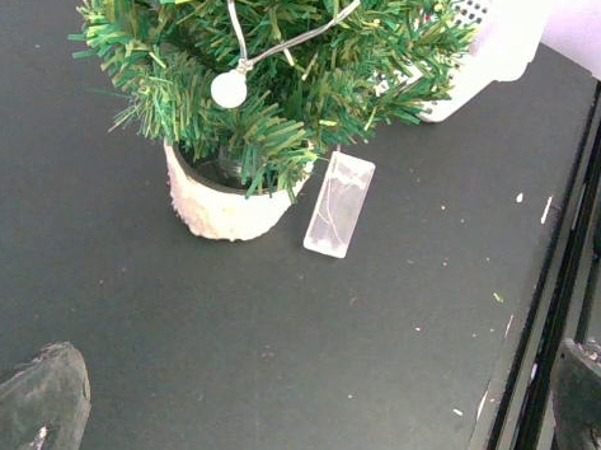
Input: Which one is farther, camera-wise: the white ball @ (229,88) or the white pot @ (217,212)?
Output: white pot
